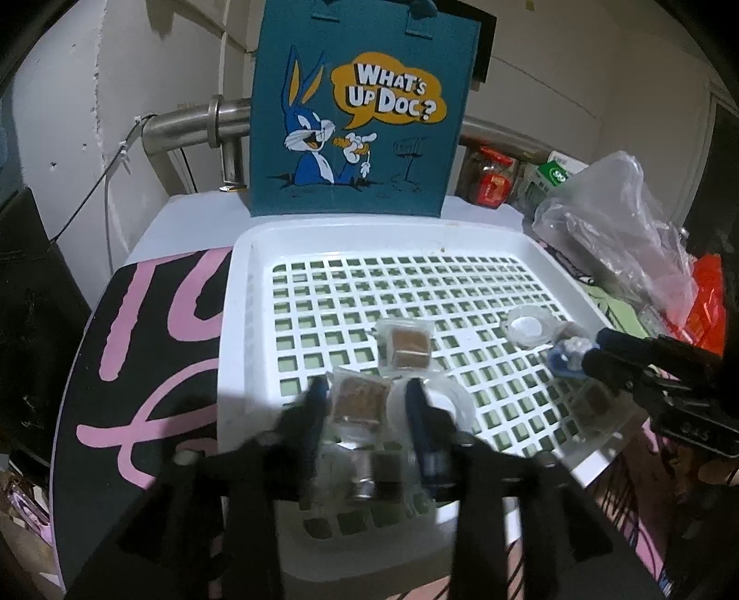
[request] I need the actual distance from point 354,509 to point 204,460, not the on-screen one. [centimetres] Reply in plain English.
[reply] Roughly 7.8 cm in a straight line.
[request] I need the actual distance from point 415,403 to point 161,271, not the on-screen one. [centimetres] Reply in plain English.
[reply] Roughly 24.6 cm in a straight line.
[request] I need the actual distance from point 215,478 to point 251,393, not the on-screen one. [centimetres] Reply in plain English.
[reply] Roughly 7.1 cm in a straight line.
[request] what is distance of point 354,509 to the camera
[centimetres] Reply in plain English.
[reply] Around 10.9 cm.
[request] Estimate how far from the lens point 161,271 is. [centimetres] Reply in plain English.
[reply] Approximately 21.2 cm.
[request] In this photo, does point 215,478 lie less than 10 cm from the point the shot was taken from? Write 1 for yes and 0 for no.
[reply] 1
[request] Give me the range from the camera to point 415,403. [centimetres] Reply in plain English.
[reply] Roughly 10.3 cm.
